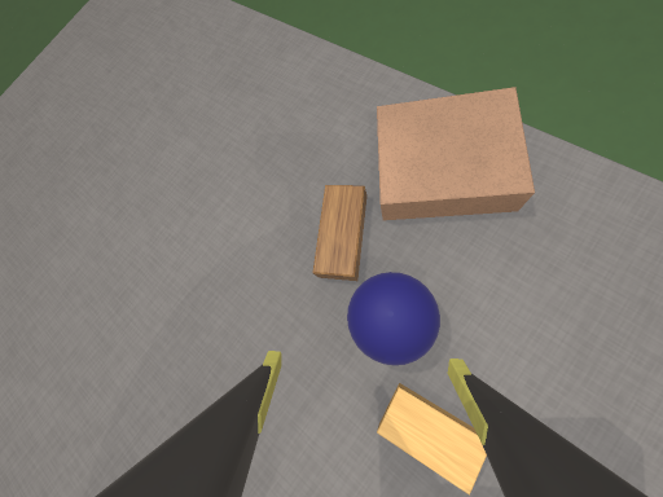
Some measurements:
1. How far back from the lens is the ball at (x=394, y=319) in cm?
17.3cm.
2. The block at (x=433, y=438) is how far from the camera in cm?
18.3cm.
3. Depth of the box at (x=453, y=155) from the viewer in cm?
21.6cm.
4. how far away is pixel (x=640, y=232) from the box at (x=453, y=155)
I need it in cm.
13.1cm.
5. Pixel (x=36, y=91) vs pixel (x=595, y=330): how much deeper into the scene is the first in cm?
18.5cm.
